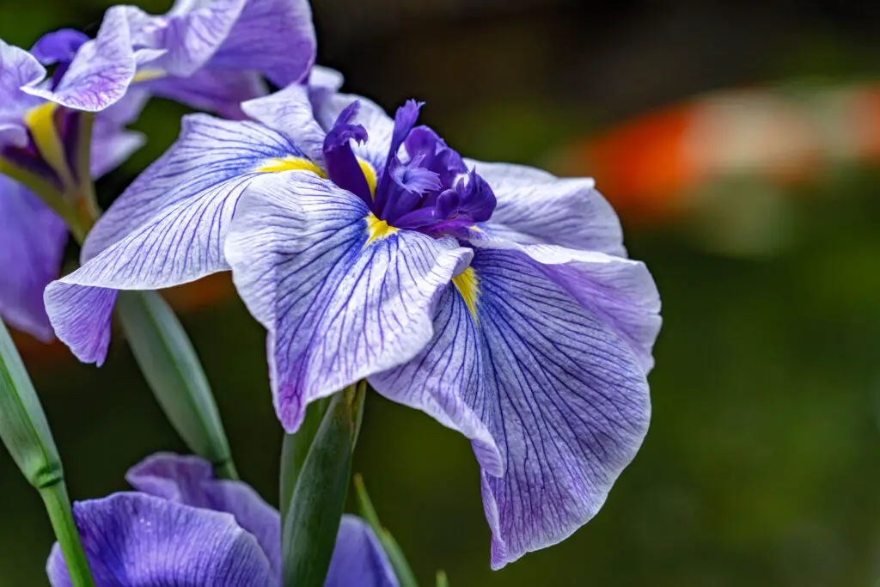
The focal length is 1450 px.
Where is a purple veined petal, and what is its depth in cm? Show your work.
Pixel: (530, 397)
Edges: (480, 247), (576, 528)
Size in pixels = sqrt((576 - 480)^2 + (528 - 247)^2) = 297 px
Physical size ≈ 7.0 cm
Distance = focal length * physical size / size in pixels = 1450 * 7.0 / 297 = 34.2 cm
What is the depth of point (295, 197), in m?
0.338
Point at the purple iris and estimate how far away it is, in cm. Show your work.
Pixel: (402, 288)
Edges: (147, 174), (649, 402)
Size in pixels = sqrt((649 - 147)^2 + (402 - 174)^2) = 551 px
Physical size ≈ 13.0 cm
Distance = focal length * physical size / size in pixels = 1450 * 13.0 / 551 = 34.2 cm
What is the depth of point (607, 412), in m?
0.344
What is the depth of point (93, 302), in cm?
34.1
